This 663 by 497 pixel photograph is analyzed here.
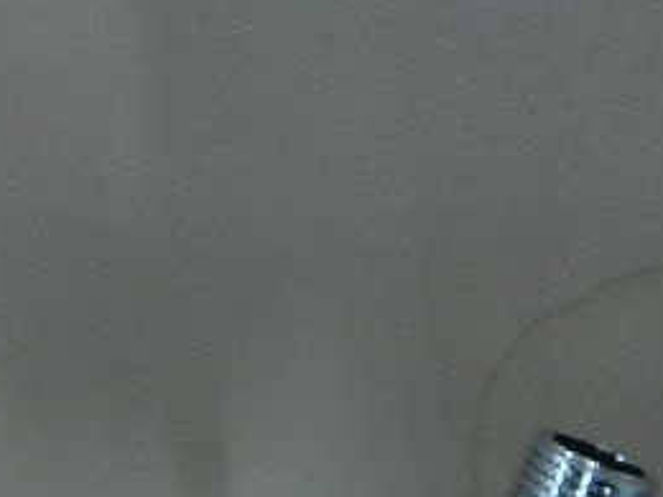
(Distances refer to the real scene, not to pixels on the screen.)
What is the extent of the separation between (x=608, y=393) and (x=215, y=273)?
2.89 inches

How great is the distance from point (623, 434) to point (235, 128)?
8.8 cm

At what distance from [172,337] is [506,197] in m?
0.066

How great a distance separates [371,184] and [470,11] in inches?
1.42

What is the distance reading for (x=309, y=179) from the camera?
0.700ft

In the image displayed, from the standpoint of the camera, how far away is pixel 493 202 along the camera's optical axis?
0.686 feet

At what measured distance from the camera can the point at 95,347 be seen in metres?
0.221

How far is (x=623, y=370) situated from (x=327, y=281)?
0.055 meters

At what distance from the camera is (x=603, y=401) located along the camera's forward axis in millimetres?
209

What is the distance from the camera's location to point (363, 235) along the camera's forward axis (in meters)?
0.213

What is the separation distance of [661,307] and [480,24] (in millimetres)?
60

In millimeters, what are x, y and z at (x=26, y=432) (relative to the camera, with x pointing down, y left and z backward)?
(33, 55, -224)

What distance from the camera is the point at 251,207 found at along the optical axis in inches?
8.48

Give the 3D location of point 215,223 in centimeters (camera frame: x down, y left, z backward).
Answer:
(-0.5, 2.1, -21.6)

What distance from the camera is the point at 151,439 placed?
0.221 m

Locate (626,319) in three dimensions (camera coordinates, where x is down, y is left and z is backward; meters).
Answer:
(0.013, -0.052, -0.207)

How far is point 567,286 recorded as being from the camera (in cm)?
20.8

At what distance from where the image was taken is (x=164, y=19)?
215mm
